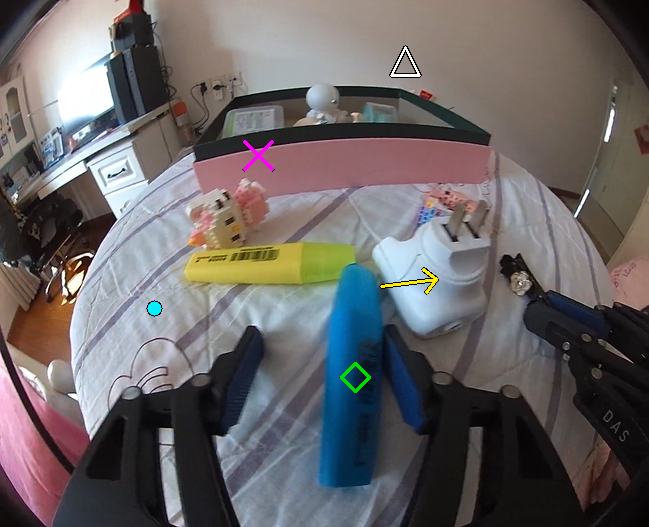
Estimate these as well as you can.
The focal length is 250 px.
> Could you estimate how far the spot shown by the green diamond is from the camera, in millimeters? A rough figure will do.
84 mm
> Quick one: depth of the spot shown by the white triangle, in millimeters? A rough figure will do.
957 mm
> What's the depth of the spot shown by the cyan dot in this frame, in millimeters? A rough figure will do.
128 mm
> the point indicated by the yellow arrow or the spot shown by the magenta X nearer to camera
The point indicated by the yellow arrow
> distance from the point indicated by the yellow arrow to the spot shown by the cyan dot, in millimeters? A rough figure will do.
154 mm
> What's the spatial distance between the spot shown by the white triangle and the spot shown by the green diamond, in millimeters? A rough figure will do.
1527 mm
